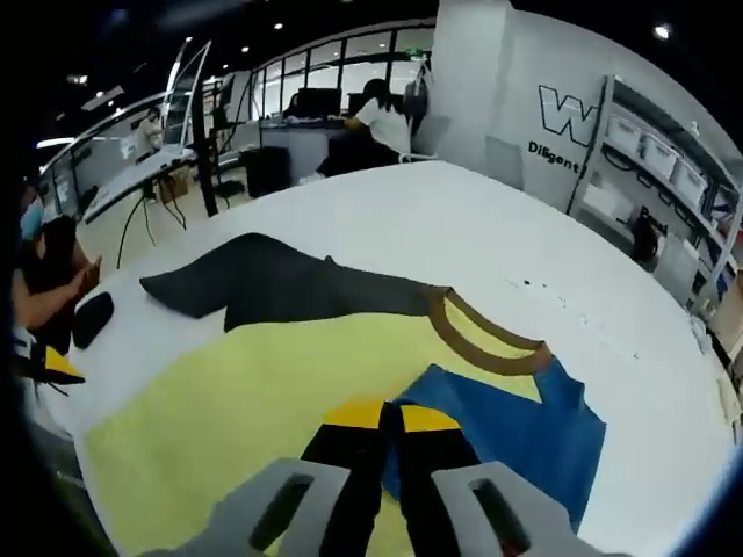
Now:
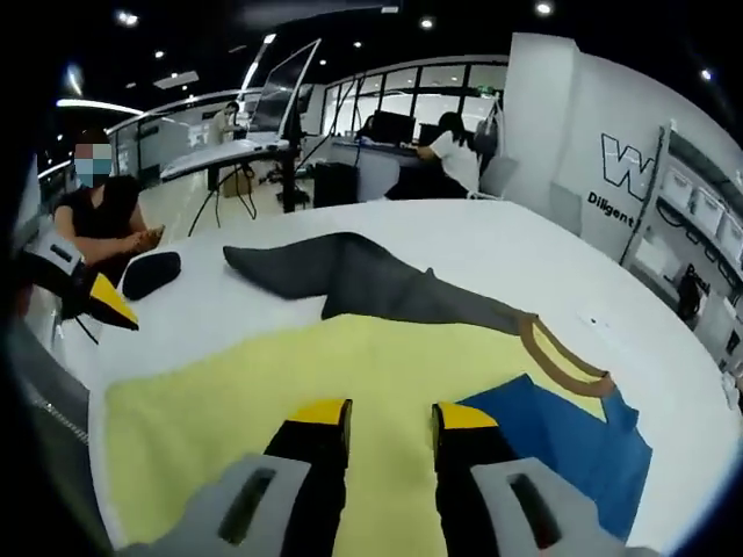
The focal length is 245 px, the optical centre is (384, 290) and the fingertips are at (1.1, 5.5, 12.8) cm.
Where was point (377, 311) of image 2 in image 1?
[275, 315]
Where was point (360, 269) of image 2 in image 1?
[260, 272]
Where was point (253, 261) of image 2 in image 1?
[166, 286]
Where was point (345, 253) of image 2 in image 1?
[246, 257]
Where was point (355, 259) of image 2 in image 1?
[255, 261]
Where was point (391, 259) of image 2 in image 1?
[291, 253]
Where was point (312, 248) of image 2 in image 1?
[217, 259]
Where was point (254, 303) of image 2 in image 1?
[170, 328]
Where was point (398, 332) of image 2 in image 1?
[294, 334]
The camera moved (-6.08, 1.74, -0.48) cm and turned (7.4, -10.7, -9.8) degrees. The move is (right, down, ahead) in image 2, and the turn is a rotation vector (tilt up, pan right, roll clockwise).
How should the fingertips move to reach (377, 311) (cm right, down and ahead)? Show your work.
Same point in image 1: (275, 315)
Lens distortion: too large to triangulate
Depth by eye ≈ 22.6 cm
Right of the camera = (x - centre x) · depth / focal length = (377 - 384) · 22.6 / 245 = -0.6 cm
Down from the camera = (y - centre y) · depth / focal length = (311 - 290) · 22.6 / 245 = 1.9 cm
From the fingertips = (right, down, depth) - fingertips = (-0.6, 1.9, 22.6) - (1.1, 5.5, 12.8) = (-1.7, -3.6, 9.8) cm
Between the fingers? no
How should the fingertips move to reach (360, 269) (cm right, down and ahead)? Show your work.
Same point in image 1: (260, 272)
Lens distortion: too large to triangulate
Depth by eye ≈ 26.8 cm
Right of the camera = (x - centre x) · depth / focal length = (360 - 384) · 26.8 / 245 = -2.6 cm
Down from the camera = (y - centre y) · depth / focal length = (269 - 290) · 26.8 / 245 = -2.3 cm
From the fingertips = (right, down, depth) - fingertips = (-2.6, -2.3, 26.8) - (1.1, 5.5, 12.8) = (-3.7, -7.8, 14.0) cm
Between the fingers? no
